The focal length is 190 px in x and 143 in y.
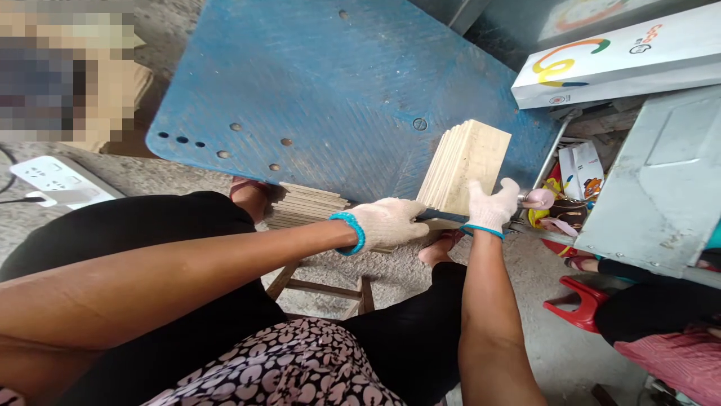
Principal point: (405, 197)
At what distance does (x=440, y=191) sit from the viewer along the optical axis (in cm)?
39.8

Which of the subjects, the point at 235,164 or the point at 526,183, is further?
the point at 526,183

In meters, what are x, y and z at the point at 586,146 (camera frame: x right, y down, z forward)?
(0.701, -0.265, 0.734)

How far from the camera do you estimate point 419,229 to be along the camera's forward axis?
0.251 m

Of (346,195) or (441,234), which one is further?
(441,234)

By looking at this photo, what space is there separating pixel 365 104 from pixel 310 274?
0.670 meters

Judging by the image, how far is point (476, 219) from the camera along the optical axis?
0.306 metres

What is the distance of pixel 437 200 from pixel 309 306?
0.664 meters

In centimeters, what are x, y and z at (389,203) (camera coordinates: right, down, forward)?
(-2.0, 0.7, 23.7)

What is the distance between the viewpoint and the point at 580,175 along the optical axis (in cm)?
78.9

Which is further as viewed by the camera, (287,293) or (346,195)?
(287,293)

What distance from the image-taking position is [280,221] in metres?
0.362

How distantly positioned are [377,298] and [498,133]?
2.633 ft

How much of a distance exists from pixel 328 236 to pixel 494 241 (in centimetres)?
24.2

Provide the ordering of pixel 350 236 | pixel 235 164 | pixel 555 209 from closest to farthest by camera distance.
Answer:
pixel 350 236, pixel 235 164, pixel 555 209

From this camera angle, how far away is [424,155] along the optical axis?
0.474 metres

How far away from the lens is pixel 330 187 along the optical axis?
413mm

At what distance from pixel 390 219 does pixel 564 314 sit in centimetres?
134.0

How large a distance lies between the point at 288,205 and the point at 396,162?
0.844 feet

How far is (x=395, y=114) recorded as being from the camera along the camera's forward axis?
0.433 metres

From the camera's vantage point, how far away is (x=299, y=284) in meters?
0.504

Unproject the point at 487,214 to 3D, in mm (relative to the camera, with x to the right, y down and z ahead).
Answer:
(132, 32, 303)

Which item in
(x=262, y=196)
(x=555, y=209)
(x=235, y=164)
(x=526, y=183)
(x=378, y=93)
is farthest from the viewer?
(x=555, y=209)
